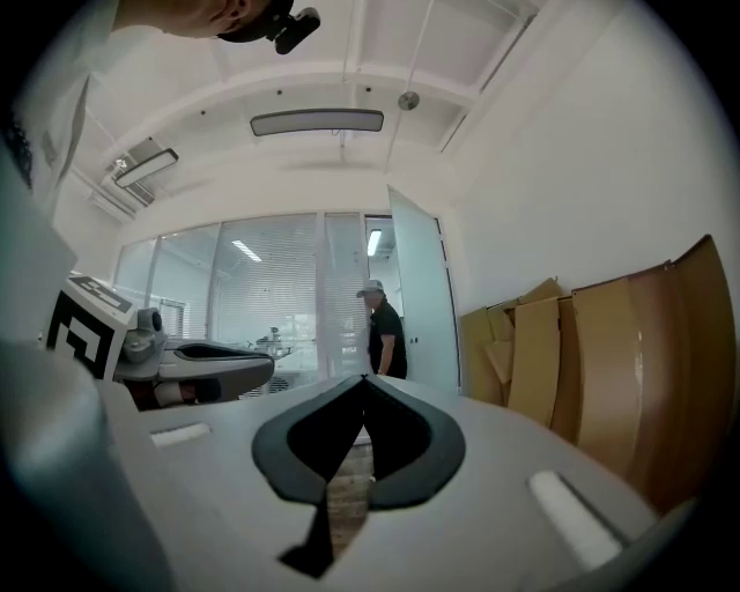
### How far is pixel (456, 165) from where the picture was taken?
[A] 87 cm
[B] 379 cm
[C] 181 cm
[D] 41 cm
[C]

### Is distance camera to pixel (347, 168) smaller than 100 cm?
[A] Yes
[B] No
[B]

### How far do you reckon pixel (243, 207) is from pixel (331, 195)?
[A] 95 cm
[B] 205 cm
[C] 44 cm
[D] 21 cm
[A]

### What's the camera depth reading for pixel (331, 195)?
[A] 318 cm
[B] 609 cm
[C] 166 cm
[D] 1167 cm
[C]

